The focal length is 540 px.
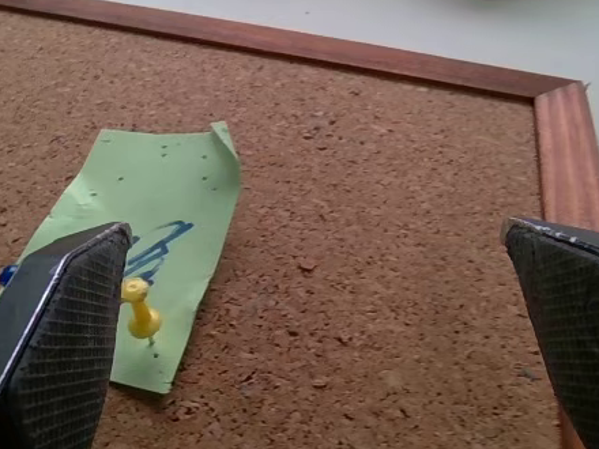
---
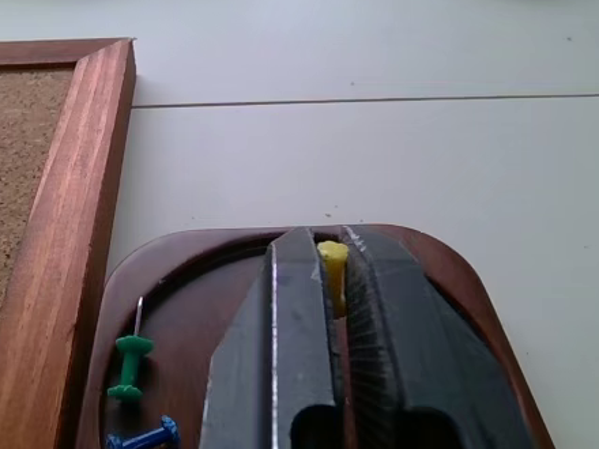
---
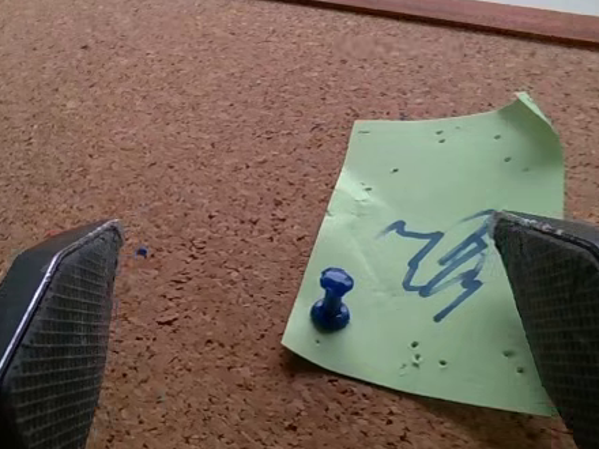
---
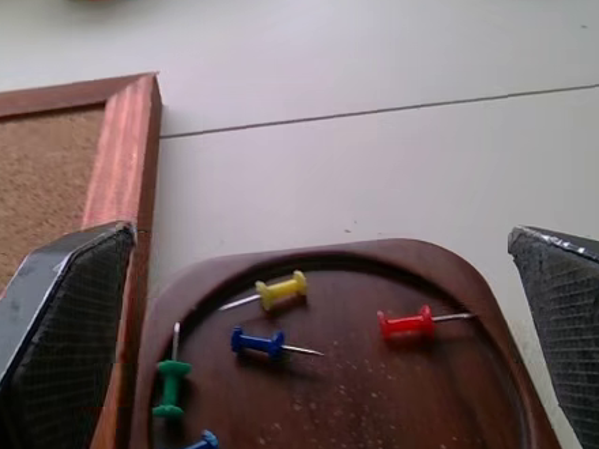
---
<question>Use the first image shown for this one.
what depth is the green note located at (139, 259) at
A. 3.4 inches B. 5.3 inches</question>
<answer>B</answer>
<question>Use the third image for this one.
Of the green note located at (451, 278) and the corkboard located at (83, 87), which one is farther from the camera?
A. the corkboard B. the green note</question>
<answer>A</answer>
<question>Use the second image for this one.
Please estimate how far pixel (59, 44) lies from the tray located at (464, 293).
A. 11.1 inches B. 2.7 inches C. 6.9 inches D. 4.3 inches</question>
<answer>C</answer>
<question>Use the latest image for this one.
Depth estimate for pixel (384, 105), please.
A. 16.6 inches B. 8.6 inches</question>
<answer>B</answer>
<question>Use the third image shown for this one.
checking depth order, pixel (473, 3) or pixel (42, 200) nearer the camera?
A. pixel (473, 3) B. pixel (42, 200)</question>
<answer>B</answer>
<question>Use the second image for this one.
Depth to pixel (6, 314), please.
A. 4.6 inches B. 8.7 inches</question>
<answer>A</answer>
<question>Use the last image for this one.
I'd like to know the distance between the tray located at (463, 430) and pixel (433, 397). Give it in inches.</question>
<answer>0.4 inches</answer>
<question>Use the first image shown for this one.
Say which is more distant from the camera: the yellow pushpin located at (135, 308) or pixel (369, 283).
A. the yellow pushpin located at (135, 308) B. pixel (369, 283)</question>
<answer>B</answer>
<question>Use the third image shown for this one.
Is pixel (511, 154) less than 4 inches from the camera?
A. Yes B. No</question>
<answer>B</answer>
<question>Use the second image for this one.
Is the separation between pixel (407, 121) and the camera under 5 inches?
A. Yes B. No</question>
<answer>B</answer>
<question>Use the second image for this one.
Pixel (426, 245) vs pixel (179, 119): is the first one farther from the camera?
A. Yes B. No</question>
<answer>B</answer>
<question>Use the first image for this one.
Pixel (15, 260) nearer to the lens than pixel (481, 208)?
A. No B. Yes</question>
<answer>B</answer>
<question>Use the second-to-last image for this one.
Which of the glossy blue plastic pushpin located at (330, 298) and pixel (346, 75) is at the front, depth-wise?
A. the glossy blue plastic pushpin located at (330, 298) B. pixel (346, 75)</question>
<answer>A</answer>
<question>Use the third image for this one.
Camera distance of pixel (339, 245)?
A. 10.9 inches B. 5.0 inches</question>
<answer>B</answer>
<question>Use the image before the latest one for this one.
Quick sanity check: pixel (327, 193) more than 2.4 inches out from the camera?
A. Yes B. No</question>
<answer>A</answer>
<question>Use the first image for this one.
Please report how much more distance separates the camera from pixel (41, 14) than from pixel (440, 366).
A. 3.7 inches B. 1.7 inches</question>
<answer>A</answer>
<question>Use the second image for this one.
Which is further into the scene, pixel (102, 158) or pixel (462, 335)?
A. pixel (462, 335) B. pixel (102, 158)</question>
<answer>B</answer>
